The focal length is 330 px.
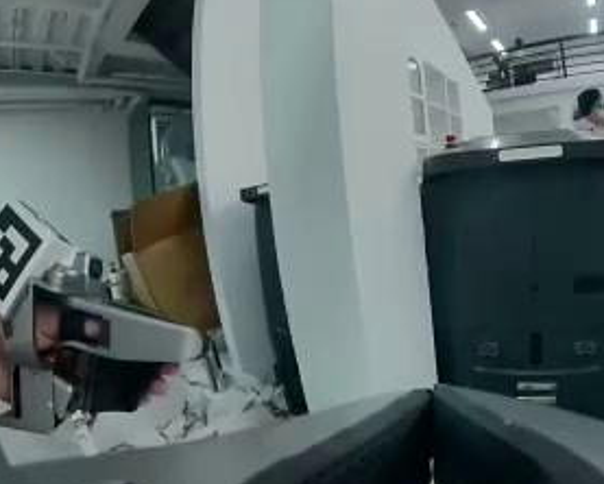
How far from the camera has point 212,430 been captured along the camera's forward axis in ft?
2.28

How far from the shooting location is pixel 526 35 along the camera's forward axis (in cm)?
412.2

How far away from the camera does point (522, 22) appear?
13.110ft

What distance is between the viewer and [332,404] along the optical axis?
677 millimetres

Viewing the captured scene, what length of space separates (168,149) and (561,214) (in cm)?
219.3

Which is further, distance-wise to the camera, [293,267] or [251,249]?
[251,249]

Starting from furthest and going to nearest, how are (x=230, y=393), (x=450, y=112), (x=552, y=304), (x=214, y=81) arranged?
(x=450, y=112), (x=214, y=81), (x=230, y=393), (x=552, y=304)

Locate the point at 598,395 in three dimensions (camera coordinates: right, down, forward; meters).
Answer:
(0.661, 0.392, 0.526)

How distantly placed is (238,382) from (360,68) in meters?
0.84

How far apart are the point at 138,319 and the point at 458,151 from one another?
0.61 meters

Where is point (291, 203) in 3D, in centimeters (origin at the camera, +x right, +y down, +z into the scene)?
(-2.1, -7.0, 63.3)

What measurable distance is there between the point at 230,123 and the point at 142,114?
1.04m

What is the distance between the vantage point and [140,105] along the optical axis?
215.6 centimetres

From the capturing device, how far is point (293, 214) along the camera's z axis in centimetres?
63.4

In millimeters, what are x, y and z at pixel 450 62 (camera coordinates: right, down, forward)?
(1211, -1633, 2494)

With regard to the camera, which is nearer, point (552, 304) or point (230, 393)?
point (552, 304)

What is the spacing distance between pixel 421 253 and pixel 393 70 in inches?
15.72

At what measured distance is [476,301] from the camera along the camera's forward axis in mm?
673

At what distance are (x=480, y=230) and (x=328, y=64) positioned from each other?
458 mm

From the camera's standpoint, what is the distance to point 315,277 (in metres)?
0.62

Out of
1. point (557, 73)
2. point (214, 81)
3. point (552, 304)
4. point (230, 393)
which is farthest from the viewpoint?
point (557, 73)

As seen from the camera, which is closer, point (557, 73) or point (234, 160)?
point (234, 160)

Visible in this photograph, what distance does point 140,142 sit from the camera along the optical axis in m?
2.21
